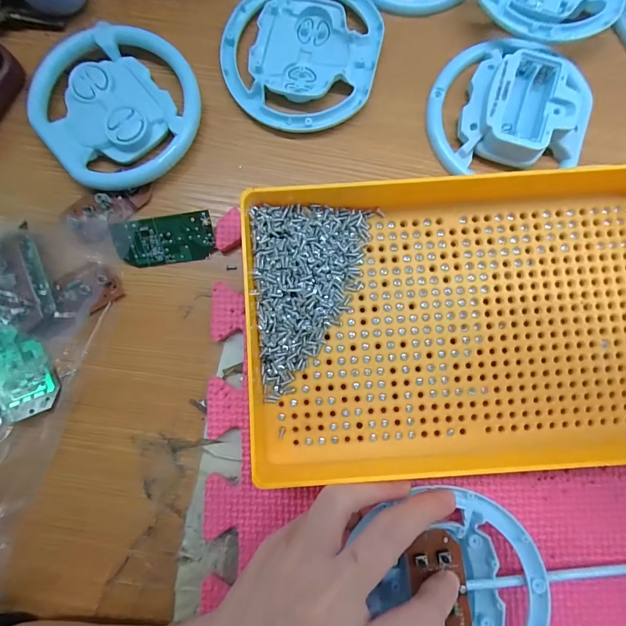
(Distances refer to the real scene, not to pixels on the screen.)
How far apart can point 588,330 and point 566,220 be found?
0.214 ft

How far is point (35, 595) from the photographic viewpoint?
0.697 ft

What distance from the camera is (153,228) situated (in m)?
0.22

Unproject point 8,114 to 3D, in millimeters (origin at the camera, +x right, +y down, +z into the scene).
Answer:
(-201, -131, 241)

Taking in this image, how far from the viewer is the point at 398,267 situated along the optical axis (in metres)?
0.21

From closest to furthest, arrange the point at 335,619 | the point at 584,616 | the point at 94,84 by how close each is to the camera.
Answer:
the point at 335,619 → the point at 584,616 → the point at 94,84

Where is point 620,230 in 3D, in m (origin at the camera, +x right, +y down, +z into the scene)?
(0.179, -0.048, 0.212)

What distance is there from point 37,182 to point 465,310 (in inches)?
11.22

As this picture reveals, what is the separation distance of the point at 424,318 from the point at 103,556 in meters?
0.23

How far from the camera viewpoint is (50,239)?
0.23 metres

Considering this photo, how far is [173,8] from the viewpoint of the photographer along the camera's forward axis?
0.25m

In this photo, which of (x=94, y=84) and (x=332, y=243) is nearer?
(x=332, y=243)

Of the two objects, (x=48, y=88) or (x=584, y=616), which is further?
(x=48, y=88)

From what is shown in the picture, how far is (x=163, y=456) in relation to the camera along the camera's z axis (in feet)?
0.72

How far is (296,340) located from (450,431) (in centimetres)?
9.7

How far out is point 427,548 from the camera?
187mm

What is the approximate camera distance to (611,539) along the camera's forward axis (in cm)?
20.3

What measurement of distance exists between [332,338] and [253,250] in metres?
0.07

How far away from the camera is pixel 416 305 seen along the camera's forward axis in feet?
0.68

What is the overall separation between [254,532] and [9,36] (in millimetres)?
348

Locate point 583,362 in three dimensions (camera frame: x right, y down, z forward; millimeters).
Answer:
(150, 28, 202)

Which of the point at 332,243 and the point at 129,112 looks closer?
the point at 332,243

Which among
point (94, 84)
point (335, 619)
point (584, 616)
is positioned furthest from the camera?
point (94, 84)
